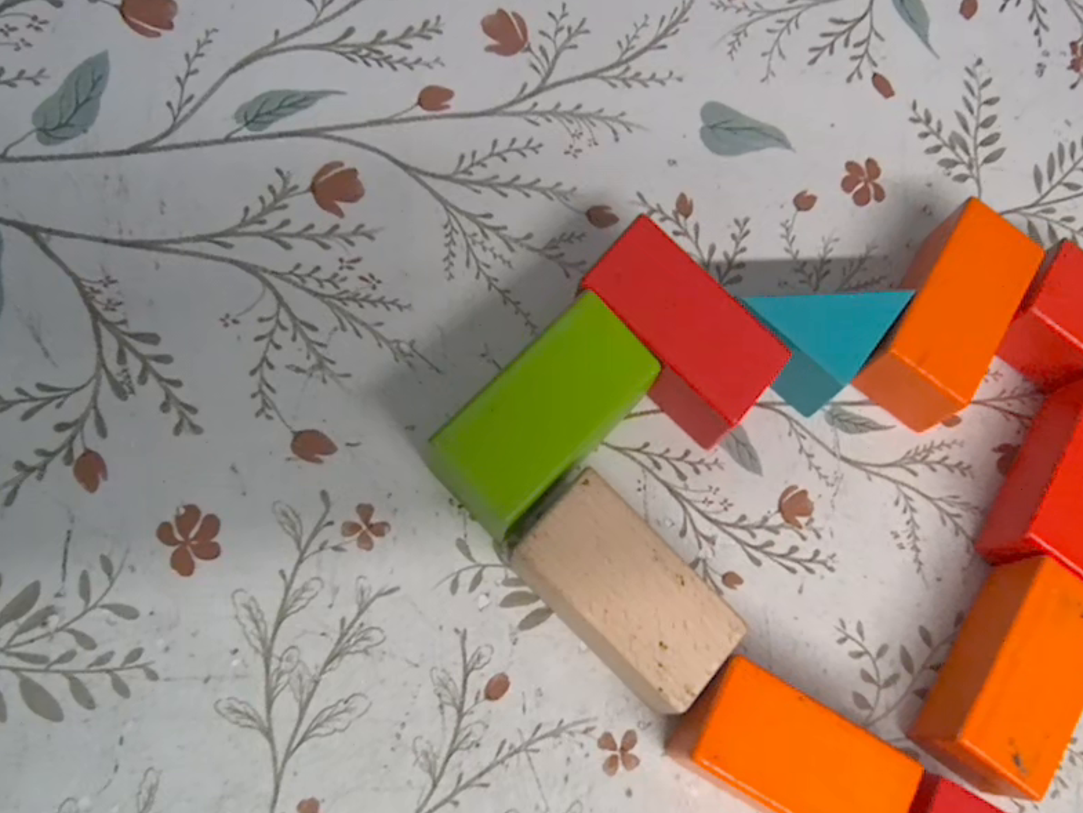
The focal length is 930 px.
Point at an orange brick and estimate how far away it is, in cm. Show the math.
Location: (1040, 625)
Opposite edges: (971, 778), (1070, 572)
Size in pixels = sqrt((1070 - 971)^2 + (778 - 572)^2) = 229 px
True size ≈ 6.3 cm
Distance = focal length * true size / size in pixels = 930 * 6.3 / 229 = 25.6 cm
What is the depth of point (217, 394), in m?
0.26
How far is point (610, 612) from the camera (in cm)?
24.1
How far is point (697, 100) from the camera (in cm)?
30.8
